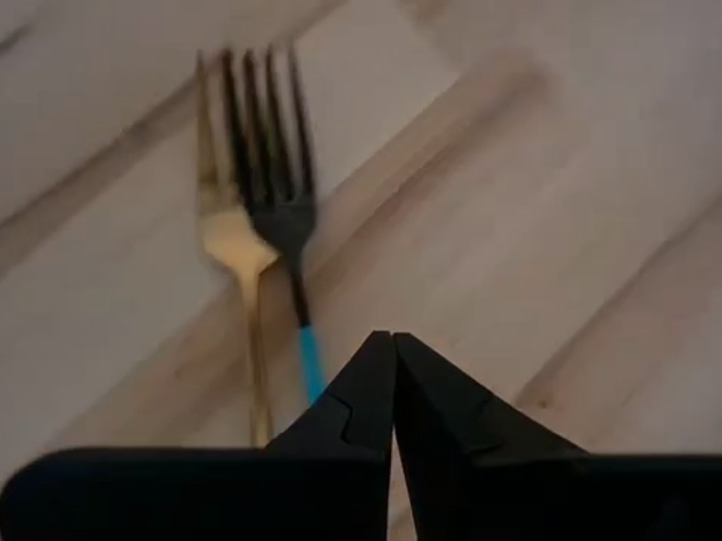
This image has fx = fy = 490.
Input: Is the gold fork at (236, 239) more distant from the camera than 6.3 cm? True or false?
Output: True.
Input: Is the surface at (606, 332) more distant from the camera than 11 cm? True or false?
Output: True.
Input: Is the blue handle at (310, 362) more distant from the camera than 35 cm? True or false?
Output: False.
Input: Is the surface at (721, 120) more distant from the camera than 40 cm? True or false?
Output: False.
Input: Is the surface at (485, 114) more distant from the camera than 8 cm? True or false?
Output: True.
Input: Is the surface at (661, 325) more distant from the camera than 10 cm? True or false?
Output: True.
